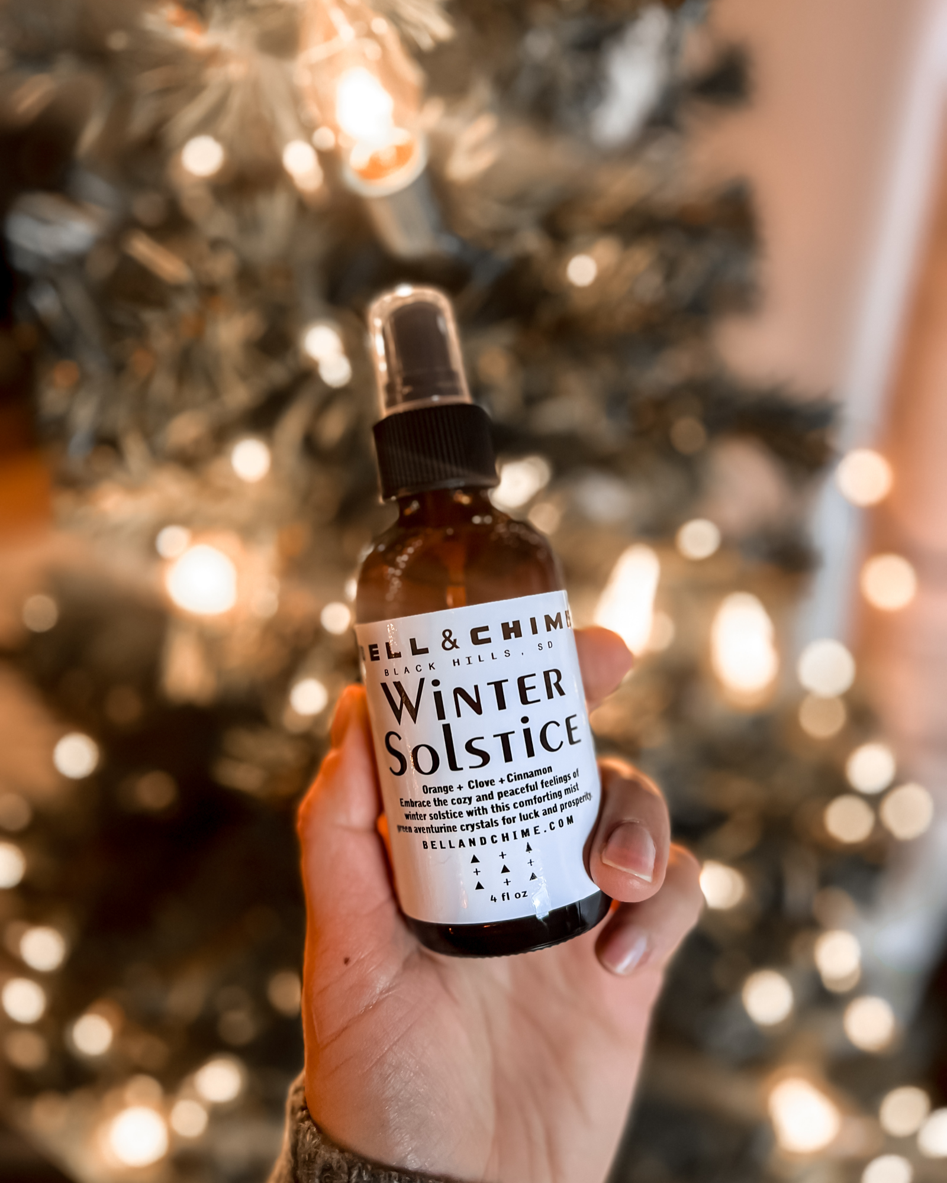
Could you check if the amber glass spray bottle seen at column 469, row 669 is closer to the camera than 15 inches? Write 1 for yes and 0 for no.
1
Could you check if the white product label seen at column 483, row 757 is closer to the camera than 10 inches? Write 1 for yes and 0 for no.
1
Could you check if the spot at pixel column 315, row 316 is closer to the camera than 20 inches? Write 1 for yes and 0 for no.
1
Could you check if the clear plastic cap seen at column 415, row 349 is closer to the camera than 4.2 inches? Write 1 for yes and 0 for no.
0
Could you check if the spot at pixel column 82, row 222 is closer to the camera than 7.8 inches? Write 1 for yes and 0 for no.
0
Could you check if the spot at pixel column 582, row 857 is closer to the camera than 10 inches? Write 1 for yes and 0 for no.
1
